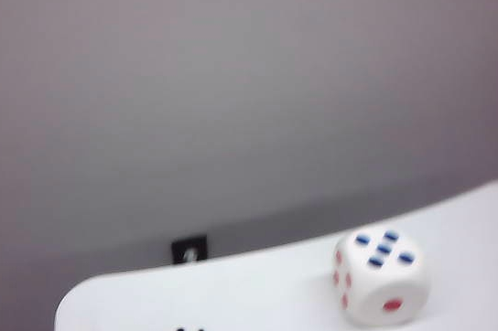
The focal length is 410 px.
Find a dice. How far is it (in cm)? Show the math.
Pixel: (381, 276)
Edges: (367, 226), (392, 324)
Size in pixels = sqrt((392 - 367)^2 + (324 - 226)^2) = 101 px
Physical size: about 11.0 cm
Distance from the camera = focal length * physical size / size in pixels = 410 * 11.0 / 101 = 44.7 cm
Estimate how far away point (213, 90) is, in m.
0.818
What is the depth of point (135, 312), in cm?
50.3
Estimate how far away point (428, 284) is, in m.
0.444
